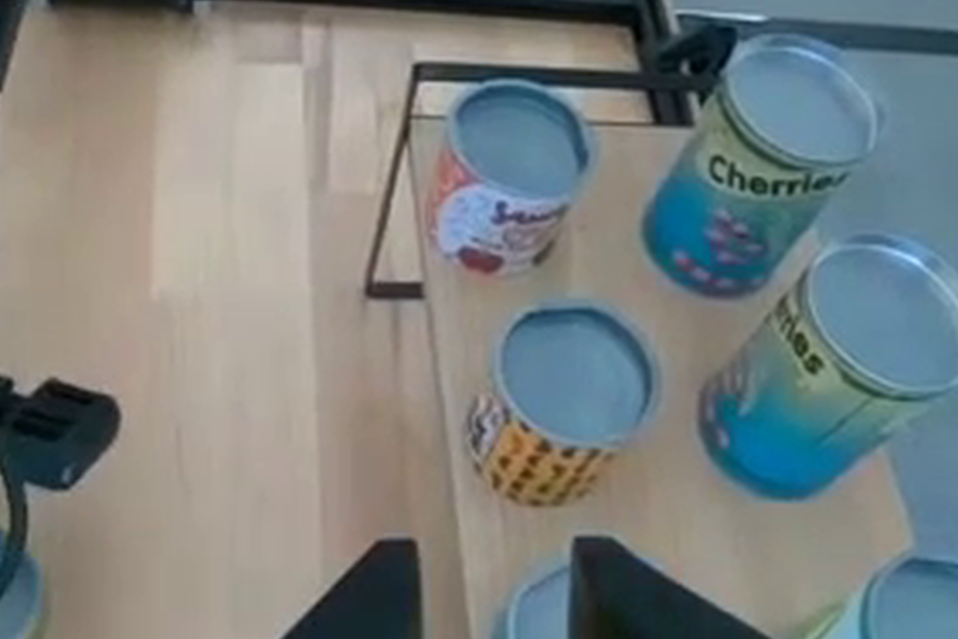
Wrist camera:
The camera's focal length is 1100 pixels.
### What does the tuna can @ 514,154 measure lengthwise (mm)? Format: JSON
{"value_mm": 84}

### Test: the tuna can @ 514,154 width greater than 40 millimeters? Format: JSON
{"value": true}

